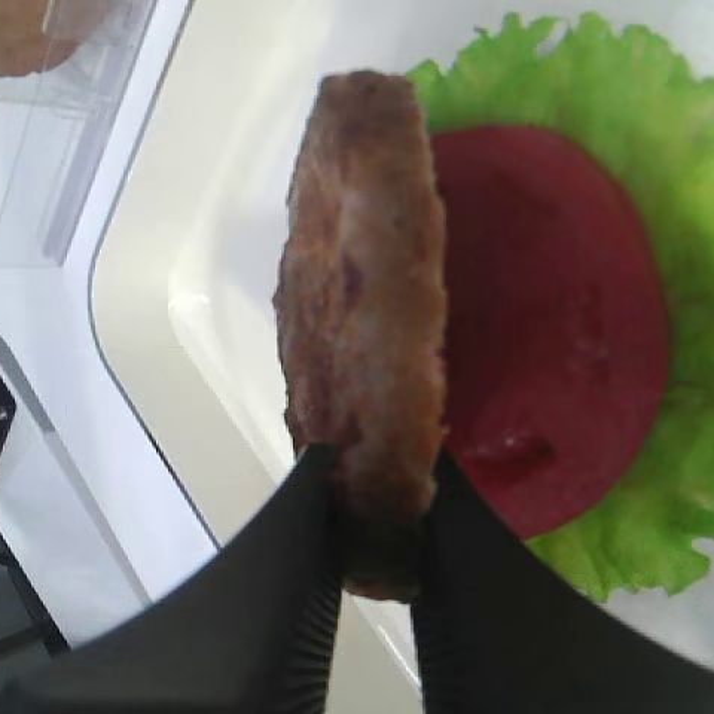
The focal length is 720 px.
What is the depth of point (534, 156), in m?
0.136
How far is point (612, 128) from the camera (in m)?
0.132
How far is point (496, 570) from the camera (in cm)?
8.0
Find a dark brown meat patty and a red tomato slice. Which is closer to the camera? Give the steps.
Dark brown meat patty: pixel (363, 298), depth ~ 9.2 cm
Red tomato slice: pixel (561, 344), depth ~ 13.6 cm
Depths: 9.2 < 13.6
Closer: dark brown meat patty
